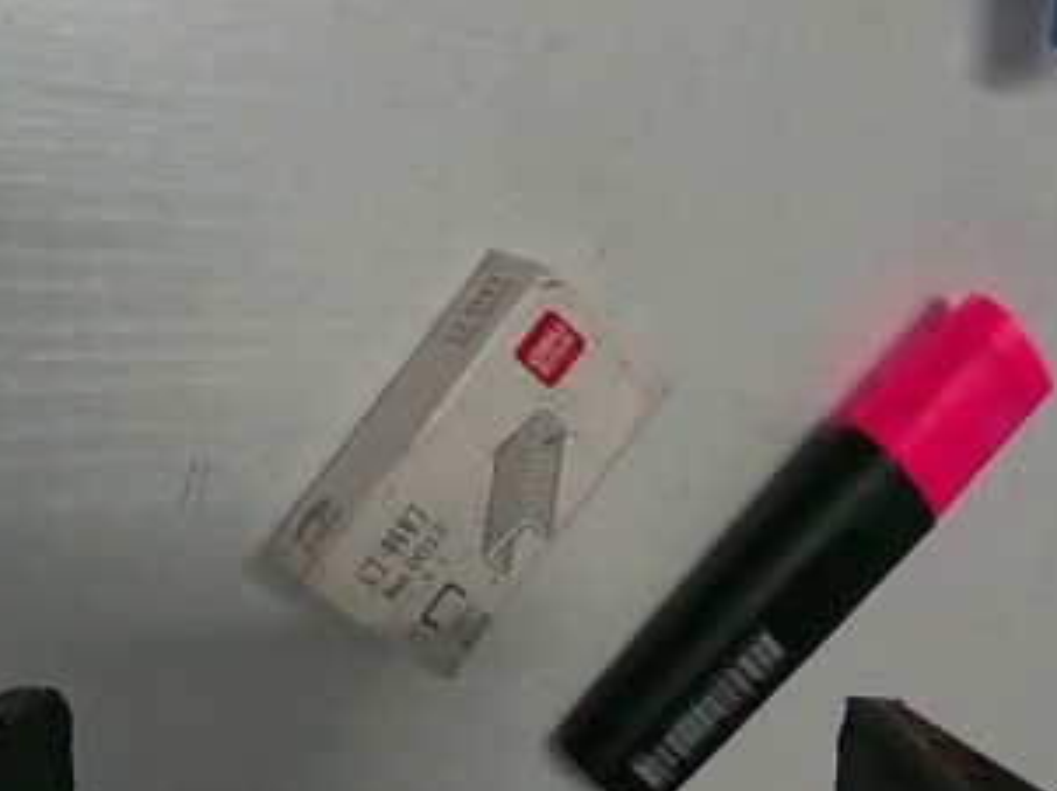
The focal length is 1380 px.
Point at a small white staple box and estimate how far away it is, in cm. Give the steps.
Location: (516, 400)
Edges: (353, 618), (586, 312)
Span in pixels = √((586 - 353)² + (618 - 312)²) = 385 px
Actual span ≈ 5.3 cm
Depth = focal length × actual span / span in pixels = 1380 × 5.3 / 385 = 19.0 cm
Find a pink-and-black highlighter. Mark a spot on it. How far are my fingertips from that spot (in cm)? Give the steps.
Where the fingertips would meet: at (445, 724), depth ≈ 14.9 cm
Pink-and-black highlighter: at (876, 477), depth ≈ 22.9 cm
Ahead = object depth - fingertip depth = 22.9 - 14.9 = 8.0 cm
Right of the fingertips ≈ 6.9 cm
Down from the fingertips ≈ -3.2 cm
Total distance = √(ahead² + right² + down²) = √(8.0² + 6.9² + (-3.2)²) = 11.0 cm
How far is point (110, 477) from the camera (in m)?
0.18
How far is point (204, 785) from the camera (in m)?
0.21
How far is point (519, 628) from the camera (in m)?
0.22
